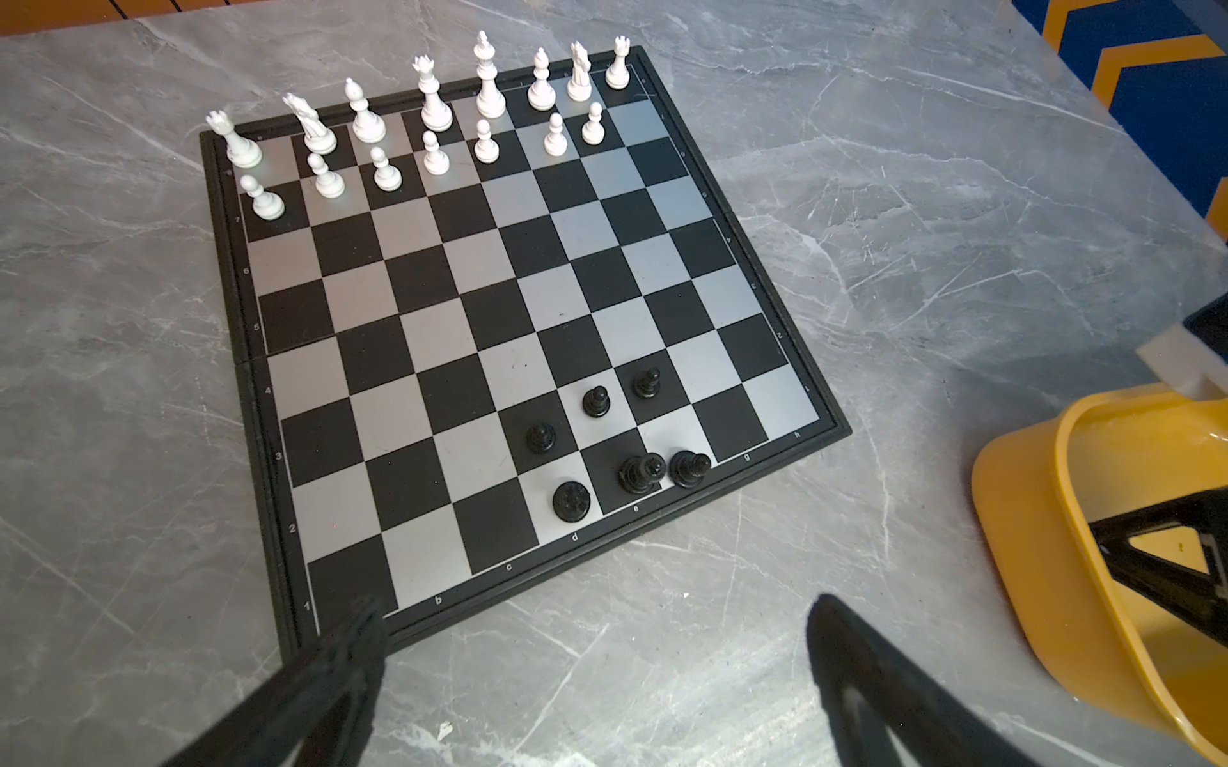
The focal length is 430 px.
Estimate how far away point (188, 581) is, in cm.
21.8
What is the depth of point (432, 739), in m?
0.209
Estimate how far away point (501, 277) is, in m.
0.267
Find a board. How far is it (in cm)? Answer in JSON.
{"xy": [465, 333], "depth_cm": 25.3}
